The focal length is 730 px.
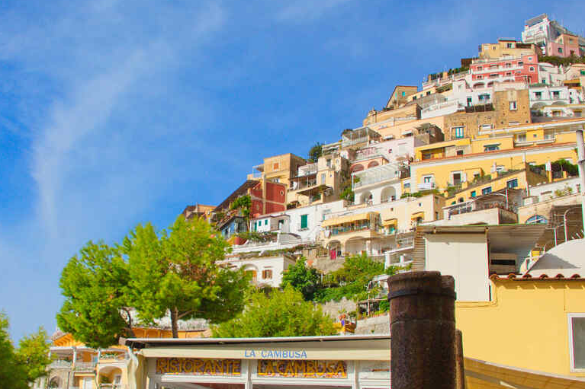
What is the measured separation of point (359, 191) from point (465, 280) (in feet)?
197

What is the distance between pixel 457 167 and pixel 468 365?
2492 inches

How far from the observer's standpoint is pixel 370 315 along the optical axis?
51543 mm

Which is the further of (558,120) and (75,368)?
(558,120)

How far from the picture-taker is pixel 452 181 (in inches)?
2788

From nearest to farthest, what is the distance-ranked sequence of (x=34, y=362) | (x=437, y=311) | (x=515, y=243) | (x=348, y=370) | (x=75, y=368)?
(x=437, y=311)
(x=348, y=370)
(x=515, y=243)
(x=34, y=362)
(x=75, y=368)

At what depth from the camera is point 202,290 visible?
25.4 metres

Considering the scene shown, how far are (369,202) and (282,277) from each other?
14.0 meters

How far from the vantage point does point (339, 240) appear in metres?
67.2

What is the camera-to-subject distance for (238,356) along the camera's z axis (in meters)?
11.3

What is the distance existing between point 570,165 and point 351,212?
19.5 meters

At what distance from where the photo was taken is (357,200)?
249 feet

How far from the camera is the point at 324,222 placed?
72306 millimetres

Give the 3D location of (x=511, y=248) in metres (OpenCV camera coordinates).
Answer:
(5.44, 1.37, 18.68)

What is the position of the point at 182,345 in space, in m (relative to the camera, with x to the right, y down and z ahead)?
(-1.78, 2.47, 11.58)

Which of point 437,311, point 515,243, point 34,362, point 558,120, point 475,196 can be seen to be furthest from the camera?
point 558,120

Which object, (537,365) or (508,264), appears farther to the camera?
(508,264)

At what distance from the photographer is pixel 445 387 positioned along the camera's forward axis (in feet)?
15.4

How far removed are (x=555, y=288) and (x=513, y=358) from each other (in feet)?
4.95

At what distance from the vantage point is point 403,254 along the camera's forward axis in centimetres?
6116

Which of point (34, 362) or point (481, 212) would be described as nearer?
point (34, 362)

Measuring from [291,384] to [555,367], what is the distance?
17.2 feet

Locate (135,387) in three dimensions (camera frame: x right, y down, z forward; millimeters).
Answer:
(-2557, 3147, 11515)
